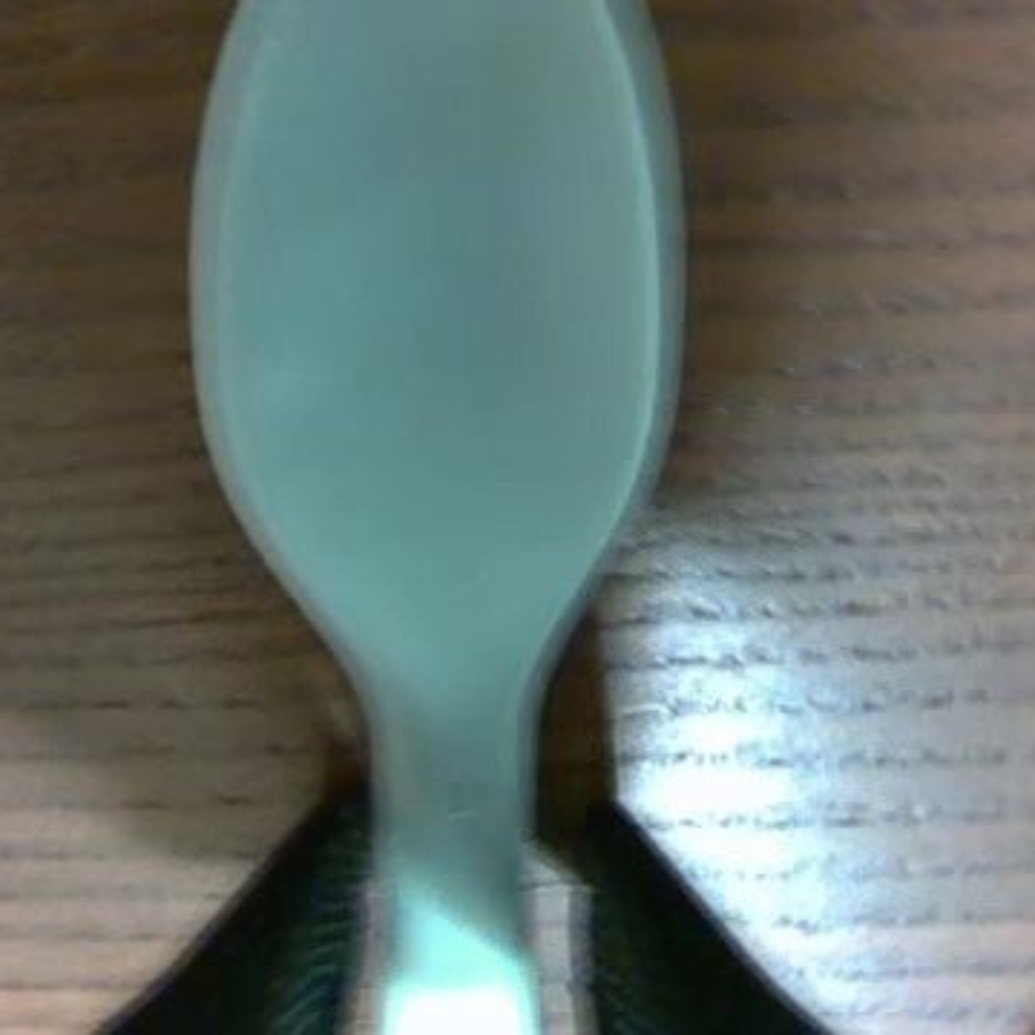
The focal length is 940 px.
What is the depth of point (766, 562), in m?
0.083
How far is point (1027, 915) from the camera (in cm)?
10.1
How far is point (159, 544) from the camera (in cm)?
8.3
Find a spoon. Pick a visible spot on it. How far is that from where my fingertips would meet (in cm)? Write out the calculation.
Where the fingertips would meet: pixel (445, 849), depth: about 9.5 cm
Spoon: pixel (438, 225), depth: about 6.8 cm
Forward = object depth - fingertip depth = 6.8 - 9.5 = -2.7 cm
Right of the fingertips: about 0.0 cm
Down from the fingertips: about -5.5 cm
Distance = sqrt(forward^2 + right^2 + down^2) = sqrt((-2.7)^2 + 0.0^2 + (-5.5)^2) = 6.1 cm
